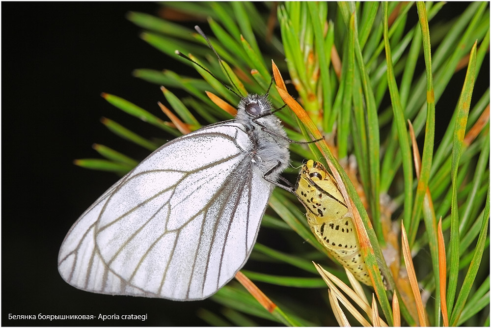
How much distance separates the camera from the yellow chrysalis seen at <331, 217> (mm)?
66

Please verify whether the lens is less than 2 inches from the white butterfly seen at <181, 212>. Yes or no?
No.

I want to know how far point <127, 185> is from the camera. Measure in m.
0.078

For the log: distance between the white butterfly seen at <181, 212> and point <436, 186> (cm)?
4.0

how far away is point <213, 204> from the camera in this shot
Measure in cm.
8.3

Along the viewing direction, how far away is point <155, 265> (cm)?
8.0

